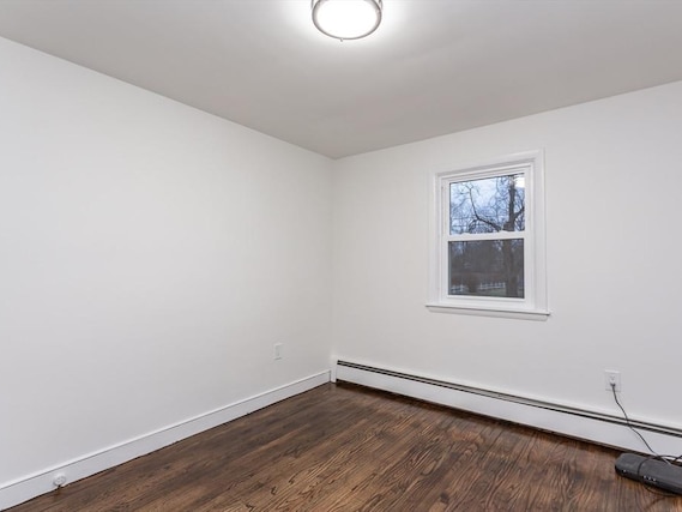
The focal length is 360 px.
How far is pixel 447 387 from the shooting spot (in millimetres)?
3077

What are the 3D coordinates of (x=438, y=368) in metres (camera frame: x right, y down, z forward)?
(0.87, 1.00, 3.19)

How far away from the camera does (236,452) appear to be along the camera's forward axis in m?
2.41

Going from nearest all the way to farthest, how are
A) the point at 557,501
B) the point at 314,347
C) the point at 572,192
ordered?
the point at 557,501 → the point at 572,192 → the point at 314,347

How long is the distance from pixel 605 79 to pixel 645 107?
386 millimetres

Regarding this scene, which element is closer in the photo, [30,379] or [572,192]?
[30,379]

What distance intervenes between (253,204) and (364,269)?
1.29m

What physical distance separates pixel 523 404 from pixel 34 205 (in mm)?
3403

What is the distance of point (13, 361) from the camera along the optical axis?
1.94m

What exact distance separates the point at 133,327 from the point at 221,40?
5.90 ft

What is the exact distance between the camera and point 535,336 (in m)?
2.69

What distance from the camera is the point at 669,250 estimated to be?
86.8 inches

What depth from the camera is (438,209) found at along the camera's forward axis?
3252 millimetres

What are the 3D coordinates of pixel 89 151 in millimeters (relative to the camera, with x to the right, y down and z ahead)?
(-1483, -616, 2204)

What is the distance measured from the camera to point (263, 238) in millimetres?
3243

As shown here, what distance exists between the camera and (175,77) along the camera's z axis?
7.51 feet

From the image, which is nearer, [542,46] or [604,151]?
[542,46]

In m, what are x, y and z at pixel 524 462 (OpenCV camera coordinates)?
(1.14, 1.28, 2.21)

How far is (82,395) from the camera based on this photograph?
7.08 ft

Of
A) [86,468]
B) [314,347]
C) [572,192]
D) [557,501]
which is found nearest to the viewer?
[557,501]

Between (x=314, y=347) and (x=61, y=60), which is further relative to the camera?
(x=314, y=347)

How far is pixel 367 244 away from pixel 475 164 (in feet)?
4.20

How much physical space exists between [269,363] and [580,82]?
315cm
